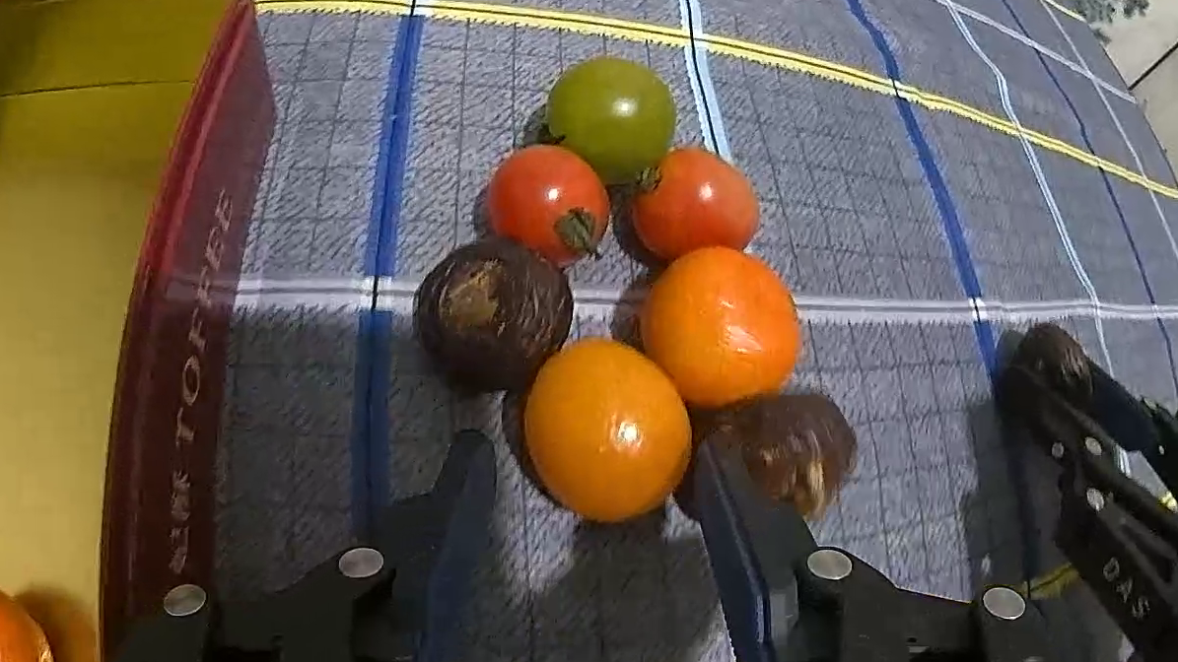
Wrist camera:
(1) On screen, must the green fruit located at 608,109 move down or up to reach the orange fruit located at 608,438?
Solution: Down
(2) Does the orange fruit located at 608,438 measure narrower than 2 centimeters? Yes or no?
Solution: No
